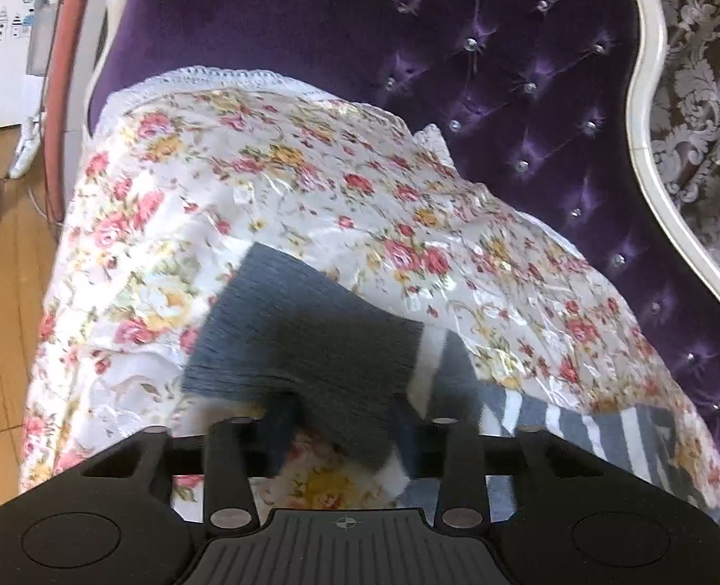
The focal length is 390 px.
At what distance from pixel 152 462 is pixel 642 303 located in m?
0.578

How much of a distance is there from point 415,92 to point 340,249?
355mm

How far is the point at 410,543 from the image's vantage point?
0.053 m

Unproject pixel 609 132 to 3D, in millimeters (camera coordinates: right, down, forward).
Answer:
(344, -225, 426)

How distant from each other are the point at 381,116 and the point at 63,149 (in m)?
0.481

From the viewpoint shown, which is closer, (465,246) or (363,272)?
(363,272)

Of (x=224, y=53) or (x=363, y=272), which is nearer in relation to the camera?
(x=363, y=272)

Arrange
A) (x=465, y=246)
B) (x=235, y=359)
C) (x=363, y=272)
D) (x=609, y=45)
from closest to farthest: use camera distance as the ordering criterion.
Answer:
(x=235, y=359)
(x=363, y=272)
(x=465, y=246)
(x=609, y=45)

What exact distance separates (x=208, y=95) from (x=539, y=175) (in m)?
0.419

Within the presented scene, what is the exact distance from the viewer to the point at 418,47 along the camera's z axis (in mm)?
431

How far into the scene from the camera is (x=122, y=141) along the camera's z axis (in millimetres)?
224

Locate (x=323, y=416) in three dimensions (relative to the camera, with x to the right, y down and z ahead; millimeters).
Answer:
(-14, 48, 146)

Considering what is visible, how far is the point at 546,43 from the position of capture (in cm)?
39.8

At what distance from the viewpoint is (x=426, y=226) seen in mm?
290

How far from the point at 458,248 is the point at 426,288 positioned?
6.9 cm

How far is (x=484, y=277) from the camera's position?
28.5 centimetres

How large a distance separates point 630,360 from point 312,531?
42.0 cm

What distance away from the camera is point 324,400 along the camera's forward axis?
149mm

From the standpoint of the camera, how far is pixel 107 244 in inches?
7.61

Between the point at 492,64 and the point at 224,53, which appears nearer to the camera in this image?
the point at 224,53

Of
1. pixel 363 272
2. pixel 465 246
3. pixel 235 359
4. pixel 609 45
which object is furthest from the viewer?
pixel 609 45

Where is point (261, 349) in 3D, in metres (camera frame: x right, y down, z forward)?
(-0.039, 0.022, 0.149)

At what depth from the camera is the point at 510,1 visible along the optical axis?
378mm
